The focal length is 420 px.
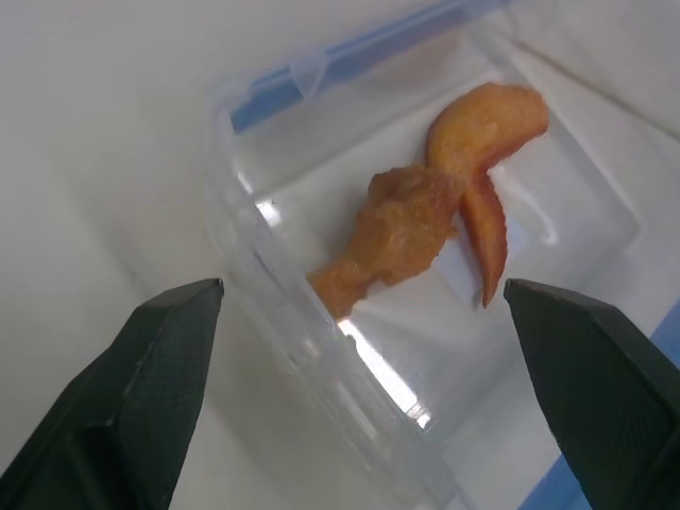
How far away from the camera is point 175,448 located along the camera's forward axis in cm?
6.9

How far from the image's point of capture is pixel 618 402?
0.064m

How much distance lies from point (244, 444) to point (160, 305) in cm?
5.8

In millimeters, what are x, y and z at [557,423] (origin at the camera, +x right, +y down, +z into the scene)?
(39, 30, 75)

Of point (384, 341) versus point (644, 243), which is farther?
point (644, 243)

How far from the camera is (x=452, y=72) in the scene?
19.3cm

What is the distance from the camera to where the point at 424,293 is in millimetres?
156

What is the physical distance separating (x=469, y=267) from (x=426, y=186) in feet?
0.126

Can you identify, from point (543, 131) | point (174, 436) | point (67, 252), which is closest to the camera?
point (174, 436)

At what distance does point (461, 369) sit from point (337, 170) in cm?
8.8

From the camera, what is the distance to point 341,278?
0.463 feet

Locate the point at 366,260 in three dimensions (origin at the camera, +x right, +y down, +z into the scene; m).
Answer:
(0.009, 0.001, 0.143)

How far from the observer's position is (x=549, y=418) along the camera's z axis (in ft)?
0.258

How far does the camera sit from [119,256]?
0.133m

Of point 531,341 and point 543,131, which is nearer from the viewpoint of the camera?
point 531,341

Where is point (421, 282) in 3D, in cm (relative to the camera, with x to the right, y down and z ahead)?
(3.0, 1.0, 15.7)

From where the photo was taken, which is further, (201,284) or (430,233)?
(430,233)

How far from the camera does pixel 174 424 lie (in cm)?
6.9

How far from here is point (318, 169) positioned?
0.159 metres

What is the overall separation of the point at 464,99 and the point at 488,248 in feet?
0.221

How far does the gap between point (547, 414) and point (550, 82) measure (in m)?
0.198

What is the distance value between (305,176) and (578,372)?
11.2 centimetres

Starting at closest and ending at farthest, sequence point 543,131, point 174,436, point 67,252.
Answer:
point 174,436 < point 67,252 < point 543,131
